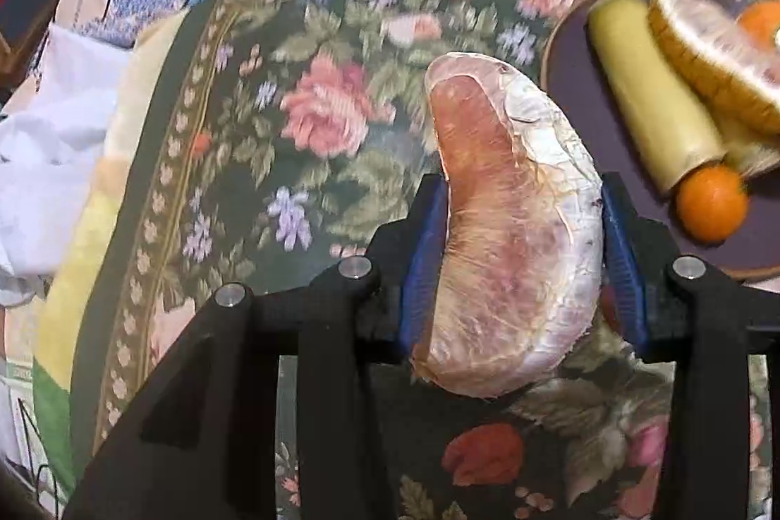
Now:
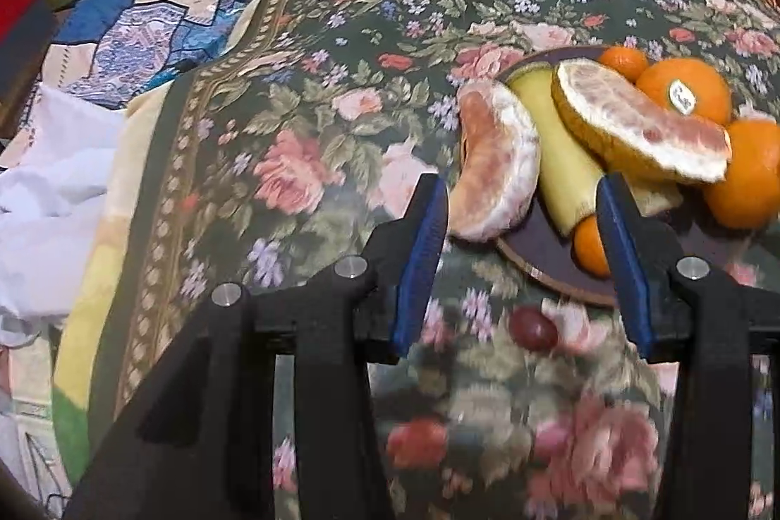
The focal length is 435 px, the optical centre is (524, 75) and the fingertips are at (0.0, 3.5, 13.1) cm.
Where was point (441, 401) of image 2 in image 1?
[509, 401]
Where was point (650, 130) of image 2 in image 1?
[769, 71]
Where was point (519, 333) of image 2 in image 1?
[607, 313]
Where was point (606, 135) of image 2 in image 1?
[722, 73]
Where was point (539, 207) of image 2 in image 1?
[630, 161]
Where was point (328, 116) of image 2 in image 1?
[376, 41]
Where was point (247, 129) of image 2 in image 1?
[275, 55]
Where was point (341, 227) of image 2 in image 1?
[389, 175]
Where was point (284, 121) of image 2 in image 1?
[321, 45]
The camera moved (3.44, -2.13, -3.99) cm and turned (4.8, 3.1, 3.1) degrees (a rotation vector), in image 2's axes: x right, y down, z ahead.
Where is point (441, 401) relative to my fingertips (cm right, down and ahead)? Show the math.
In image 1: (509, 401)
Lens distortion: too large to triangulate
Depth by eye ≈ 15.3 cm
Right of the camera ≈ -3.8 cm
Down from the camera ≈ 14.8 cm
From the fingertips = (right, down, depth) - fingertips = (-3.8, 14.8, 15.3) - (0.0, 3.5, 13.1) = (-3.8, 11.3, 2.2) cm
Is that point where the fingertips would close? no
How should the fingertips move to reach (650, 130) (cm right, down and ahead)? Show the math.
In image 1: (769, 71)
Lens distortion: too large to triangulate
Depth by eye ≈ 21.5 cm
Right of the camera ≈ 6.5 cm
Down from the camera ≈ 2.9 cm
From the fingertips = (right, down, depth) - fingertips = (6.5, 2.9, 21.5) - (0.0, 3.5, 13.1) = (6.5, -0.6, 8.4) cm
Is that point where the fingertips would close? no
